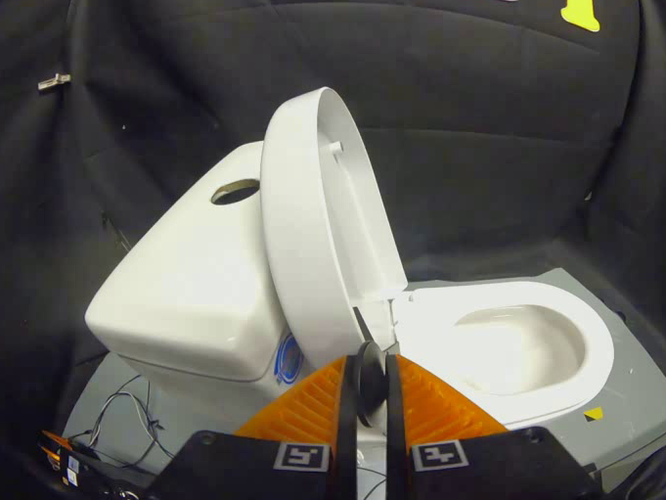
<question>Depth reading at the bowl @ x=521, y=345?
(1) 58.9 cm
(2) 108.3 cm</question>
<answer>(1) 58.9 cm</answer>
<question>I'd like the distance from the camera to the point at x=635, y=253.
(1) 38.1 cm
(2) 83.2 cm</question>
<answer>(2) 83.2 cm</answer>
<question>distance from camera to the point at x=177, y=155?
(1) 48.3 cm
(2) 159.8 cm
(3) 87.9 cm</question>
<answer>(3) 87.9 cm</answer>
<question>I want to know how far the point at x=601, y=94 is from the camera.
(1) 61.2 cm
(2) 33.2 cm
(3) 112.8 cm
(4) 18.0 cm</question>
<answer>(1) 61.2 cm</answer>
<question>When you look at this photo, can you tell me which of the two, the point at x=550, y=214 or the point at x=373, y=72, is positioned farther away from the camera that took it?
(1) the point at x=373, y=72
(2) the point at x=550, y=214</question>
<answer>(2) the point at x=550, y=214</answer>
